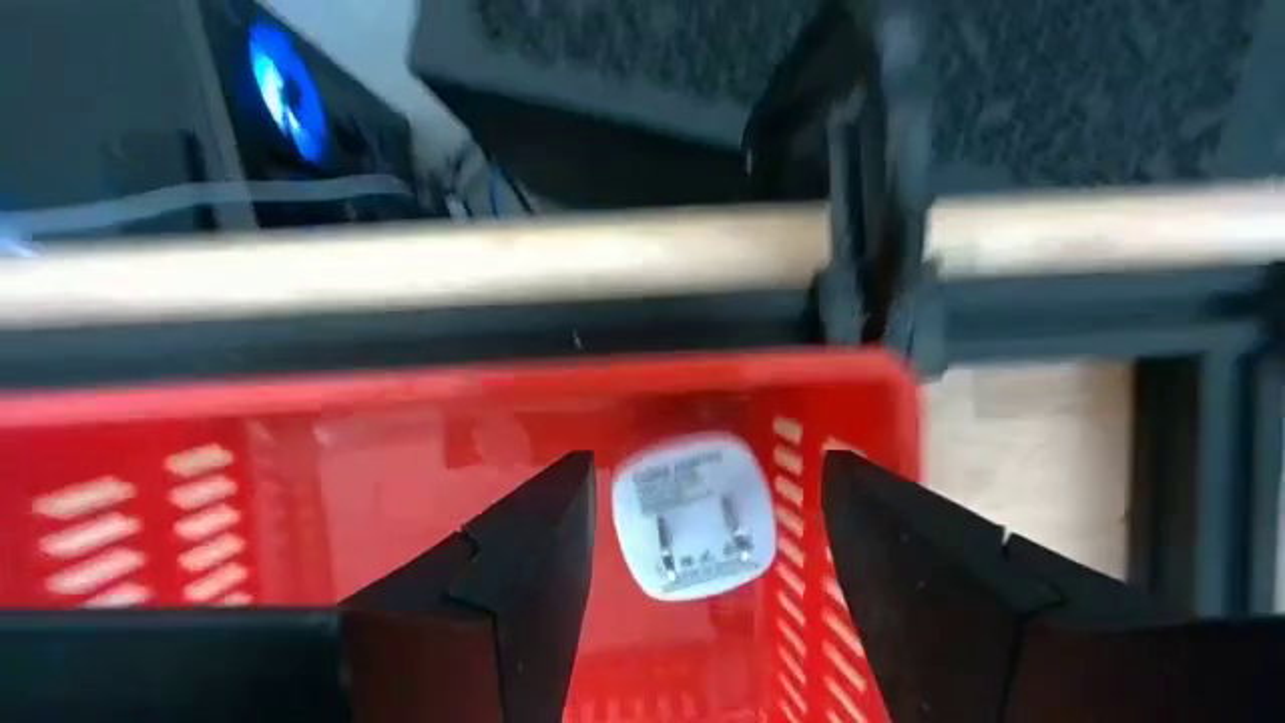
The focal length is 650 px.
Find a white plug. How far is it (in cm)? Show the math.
Position in the image: (691, 521)
Edges: (619, 542), (769, 492)
Apparent size = √((769 − 619)² + (542 − 492)²) = 158 px
Actual size ≈ 2.9 cm
Distance from the camera = focal length × actual size / apparent size = 650 × 2.9 / 158 = 11.9 cm
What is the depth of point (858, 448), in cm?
11.2
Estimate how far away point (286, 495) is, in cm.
15.3
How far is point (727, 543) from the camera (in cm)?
11.9
